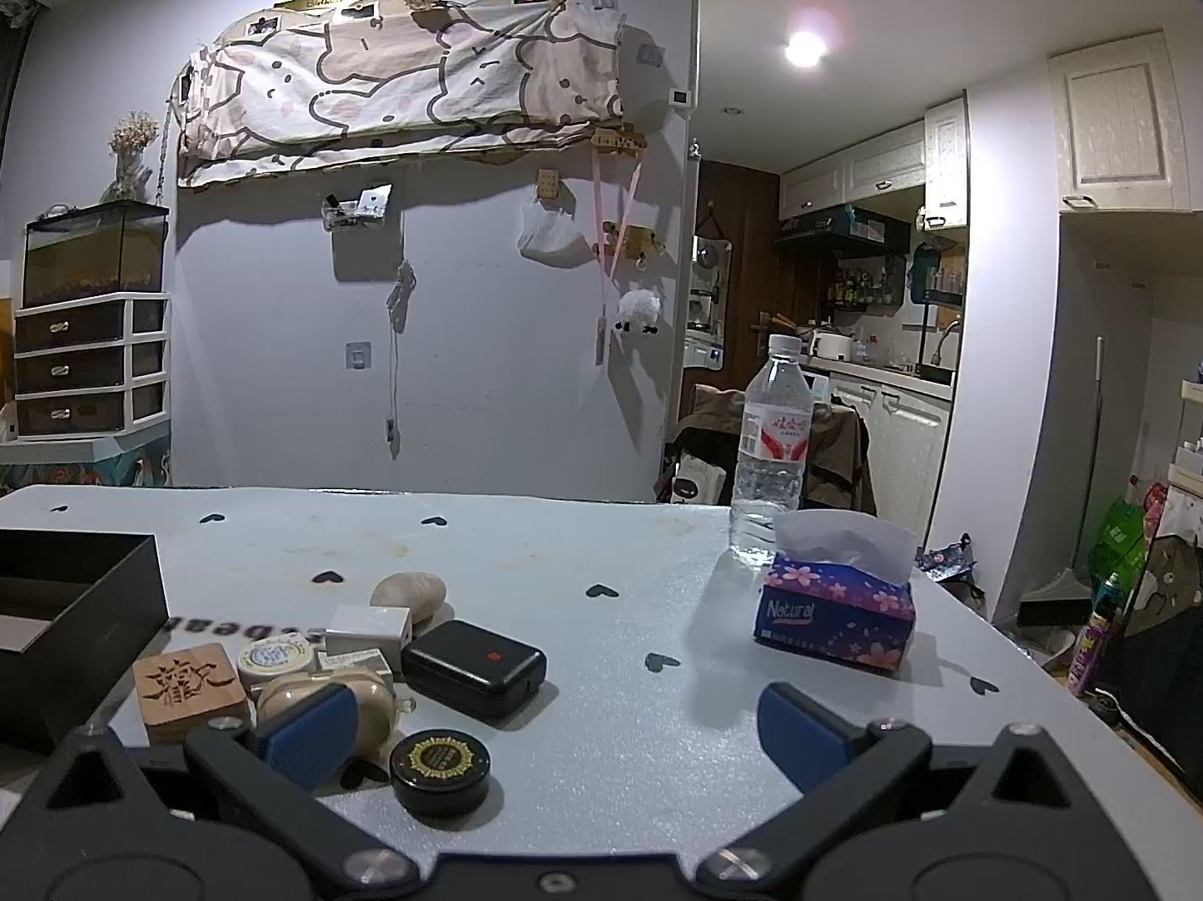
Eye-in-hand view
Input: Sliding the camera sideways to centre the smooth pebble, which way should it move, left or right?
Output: left
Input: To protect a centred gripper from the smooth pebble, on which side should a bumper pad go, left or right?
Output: left
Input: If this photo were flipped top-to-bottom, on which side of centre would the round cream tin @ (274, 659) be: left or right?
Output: left
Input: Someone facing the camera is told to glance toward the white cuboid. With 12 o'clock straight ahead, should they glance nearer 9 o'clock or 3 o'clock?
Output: 3 o'clock
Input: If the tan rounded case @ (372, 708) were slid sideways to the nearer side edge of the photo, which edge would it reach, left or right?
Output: left
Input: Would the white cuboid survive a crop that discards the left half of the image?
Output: no
